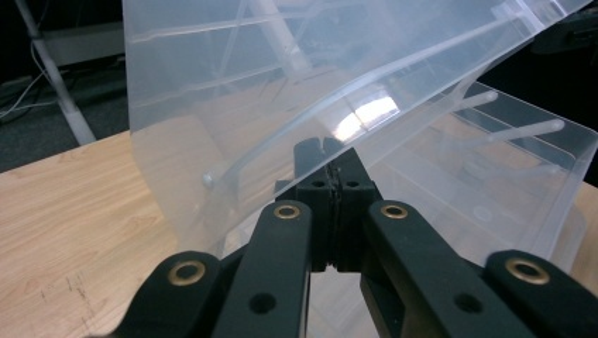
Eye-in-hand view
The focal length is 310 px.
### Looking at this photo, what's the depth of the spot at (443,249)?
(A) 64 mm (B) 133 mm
A

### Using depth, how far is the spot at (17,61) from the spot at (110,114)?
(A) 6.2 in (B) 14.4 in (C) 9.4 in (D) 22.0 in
D

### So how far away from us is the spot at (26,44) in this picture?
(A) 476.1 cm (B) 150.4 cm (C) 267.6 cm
B

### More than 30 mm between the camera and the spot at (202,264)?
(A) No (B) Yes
B

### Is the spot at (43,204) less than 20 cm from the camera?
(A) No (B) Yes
A

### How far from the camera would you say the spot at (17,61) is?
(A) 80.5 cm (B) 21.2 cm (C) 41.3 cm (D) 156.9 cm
D

